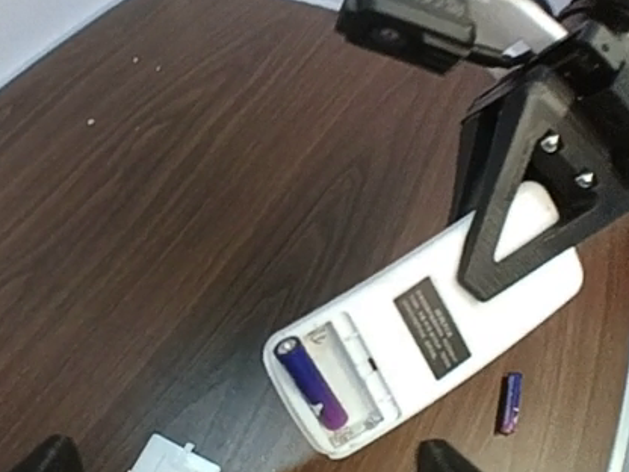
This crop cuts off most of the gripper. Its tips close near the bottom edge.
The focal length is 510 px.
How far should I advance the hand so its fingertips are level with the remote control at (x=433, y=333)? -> 7.7 cm
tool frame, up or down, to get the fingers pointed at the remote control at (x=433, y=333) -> Down
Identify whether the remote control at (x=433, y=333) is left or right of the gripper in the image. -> Right
